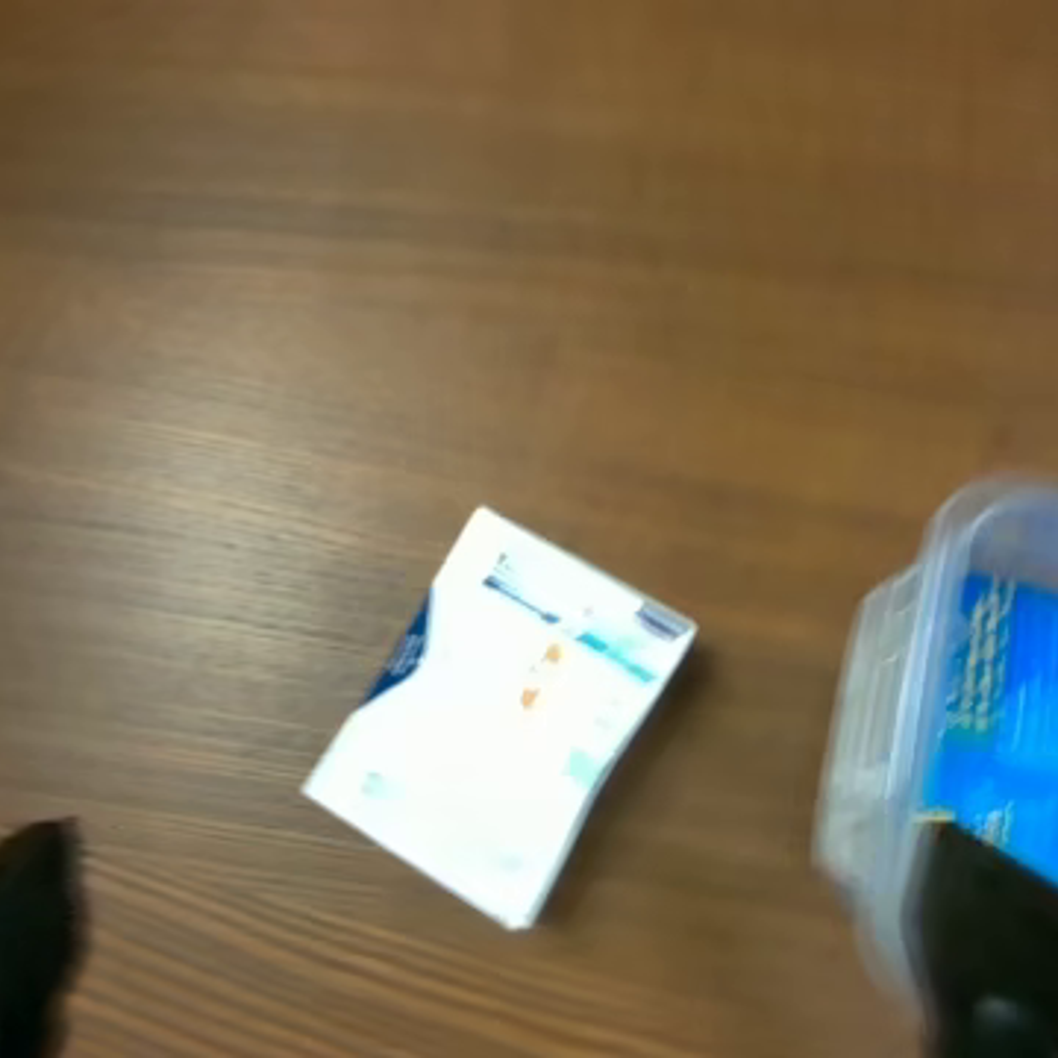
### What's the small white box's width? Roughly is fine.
7 cm

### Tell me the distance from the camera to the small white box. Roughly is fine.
29 cm

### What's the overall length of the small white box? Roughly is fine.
11 cm

